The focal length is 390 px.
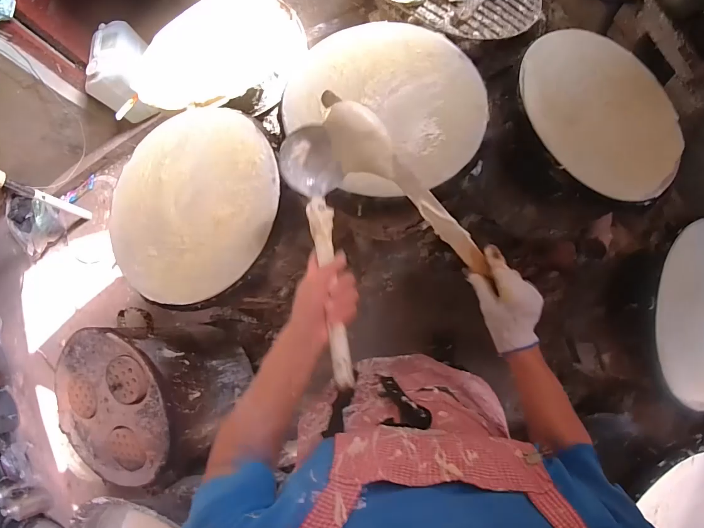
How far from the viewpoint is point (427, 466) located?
0.30 meters

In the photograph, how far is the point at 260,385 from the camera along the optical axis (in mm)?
417

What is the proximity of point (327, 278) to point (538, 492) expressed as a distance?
12.96 inches

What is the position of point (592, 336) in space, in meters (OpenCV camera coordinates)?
(0.622, 0.188, 0.847)

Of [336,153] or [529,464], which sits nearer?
[529,464]

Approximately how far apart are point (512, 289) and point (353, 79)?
0.47 metres

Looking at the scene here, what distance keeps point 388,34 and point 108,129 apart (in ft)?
5.24

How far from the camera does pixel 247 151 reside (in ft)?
2.20

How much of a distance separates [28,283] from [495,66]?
2547 mm

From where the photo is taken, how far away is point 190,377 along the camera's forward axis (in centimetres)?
77.9

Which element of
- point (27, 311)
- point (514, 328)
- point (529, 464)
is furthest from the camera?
point (27, 311)

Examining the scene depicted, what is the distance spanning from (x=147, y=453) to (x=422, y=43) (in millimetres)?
1012

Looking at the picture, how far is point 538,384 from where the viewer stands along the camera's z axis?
0.45 meters

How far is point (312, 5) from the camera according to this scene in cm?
136.5

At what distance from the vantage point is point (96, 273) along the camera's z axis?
1606 millimetres

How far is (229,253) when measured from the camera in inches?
25.58

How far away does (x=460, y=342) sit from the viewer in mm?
1315

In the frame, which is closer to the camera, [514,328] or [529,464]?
[529,464]

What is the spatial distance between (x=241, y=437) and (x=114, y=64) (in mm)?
1503

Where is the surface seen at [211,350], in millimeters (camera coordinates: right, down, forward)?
(-370, 229, 953)

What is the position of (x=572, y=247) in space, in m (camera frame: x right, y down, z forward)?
(0.723, -0.053, 1.119)

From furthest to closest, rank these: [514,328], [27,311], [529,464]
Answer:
1. [27,311]
2. [514,328]
3. [529,464]
